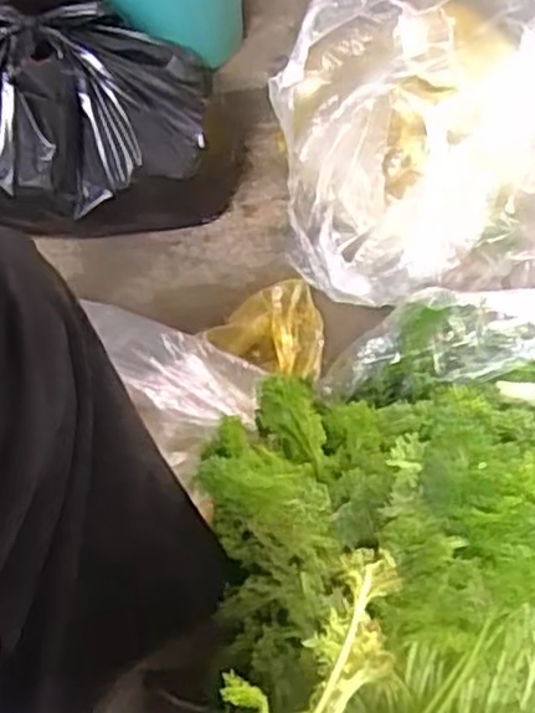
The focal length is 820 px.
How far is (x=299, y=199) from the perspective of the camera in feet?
2.65

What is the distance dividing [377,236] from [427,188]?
0.07m

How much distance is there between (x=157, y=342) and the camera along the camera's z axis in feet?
2.48

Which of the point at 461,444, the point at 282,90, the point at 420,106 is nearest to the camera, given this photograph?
the point at 461,444

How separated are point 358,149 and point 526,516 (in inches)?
16.45

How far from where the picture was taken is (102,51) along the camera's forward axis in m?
0.90

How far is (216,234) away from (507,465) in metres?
0.51

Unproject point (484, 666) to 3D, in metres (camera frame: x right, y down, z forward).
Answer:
(0.154, 0.216, 0.583)

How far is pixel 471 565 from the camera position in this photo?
0.52m

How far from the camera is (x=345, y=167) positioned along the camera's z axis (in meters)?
0.81

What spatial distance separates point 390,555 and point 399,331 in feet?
0.74

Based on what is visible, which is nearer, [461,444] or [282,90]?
[461,444]

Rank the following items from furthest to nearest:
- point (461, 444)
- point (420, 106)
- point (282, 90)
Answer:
point (420, 106)
point (282, 90)
point (461, 444)

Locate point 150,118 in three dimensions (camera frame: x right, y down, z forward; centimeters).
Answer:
(-12.3, -25.6, 87.7)

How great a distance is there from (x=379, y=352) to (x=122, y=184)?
13.60 inches

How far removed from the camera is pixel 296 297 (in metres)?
0.86

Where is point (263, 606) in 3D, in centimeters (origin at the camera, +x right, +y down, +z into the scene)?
(-0.1, 18.0, 61.6)

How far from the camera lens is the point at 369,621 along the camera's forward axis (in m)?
0.54

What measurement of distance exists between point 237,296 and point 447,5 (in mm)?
379

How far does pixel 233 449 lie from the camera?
0.63 meters

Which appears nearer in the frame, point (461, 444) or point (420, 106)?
point (461, 444)

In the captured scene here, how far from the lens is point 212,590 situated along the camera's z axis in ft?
2.10
